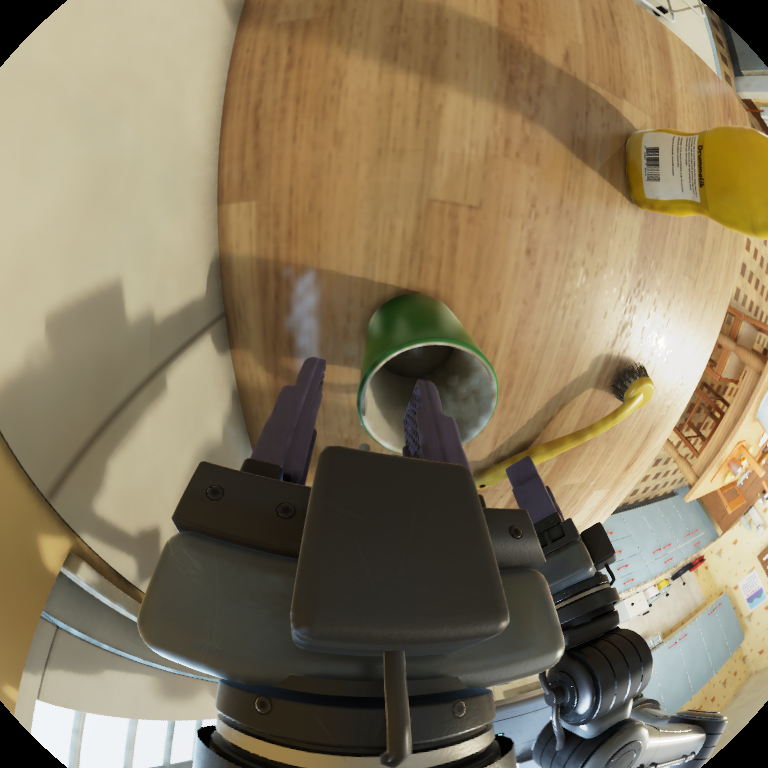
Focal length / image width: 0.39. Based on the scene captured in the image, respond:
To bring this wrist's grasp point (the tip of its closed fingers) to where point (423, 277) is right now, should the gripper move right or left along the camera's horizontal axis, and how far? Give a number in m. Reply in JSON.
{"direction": "right", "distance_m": 0.039}

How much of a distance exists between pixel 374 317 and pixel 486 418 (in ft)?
0.353

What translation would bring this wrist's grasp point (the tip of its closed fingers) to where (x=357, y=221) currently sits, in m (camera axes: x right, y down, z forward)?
(-0.010, -0.120, 0.035)

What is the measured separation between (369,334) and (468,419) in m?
0.086

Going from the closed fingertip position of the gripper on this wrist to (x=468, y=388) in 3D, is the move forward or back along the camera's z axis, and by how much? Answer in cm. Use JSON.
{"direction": "forward", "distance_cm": 4.1}

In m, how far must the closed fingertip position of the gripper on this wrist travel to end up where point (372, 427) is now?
0.026

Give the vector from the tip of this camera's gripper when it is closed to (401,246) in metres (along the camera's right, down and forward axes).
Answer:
(0.022, -0.105, 0.046)

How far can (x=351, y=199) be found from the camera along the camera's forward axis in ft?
0.605

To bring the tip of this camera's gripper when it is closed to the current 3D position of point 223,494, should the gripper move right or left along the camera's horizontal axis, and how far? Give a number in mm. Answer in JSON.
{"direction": "left", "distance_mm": 29}

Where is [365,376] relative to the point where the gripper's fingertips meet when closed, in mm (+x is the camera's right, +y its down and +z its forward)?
(0, -8, -6)

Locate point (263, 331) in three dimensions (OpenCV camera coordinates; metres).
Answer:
(-0.102, -0.044, 0.237)

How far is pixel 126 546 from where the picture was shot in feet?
0.331

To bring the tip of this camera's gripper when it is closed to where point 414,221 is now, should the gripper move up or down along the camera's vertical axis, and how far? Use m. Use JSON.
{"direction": "up", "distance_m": 0.121}

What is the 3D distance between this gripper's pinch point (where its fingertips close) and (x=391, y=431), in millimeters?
43

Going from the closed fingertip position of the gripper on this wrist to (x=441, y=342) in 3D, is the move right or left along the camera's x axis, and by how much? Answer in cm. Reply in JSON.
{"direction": "right", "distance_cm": 3.7}

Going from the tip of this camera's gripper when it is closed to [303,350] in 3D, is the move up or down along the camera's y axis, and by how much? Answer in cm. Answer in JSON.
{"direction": "up", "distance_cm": 3.2}

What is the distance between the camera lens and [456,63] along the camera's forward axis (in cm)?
12.3

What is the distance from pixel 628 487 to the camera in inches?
15.39

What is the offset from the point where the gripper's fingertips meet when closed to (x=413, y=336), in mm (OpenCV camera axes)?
(24, -27, -12)

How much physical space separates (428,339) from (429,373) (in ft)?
0.373
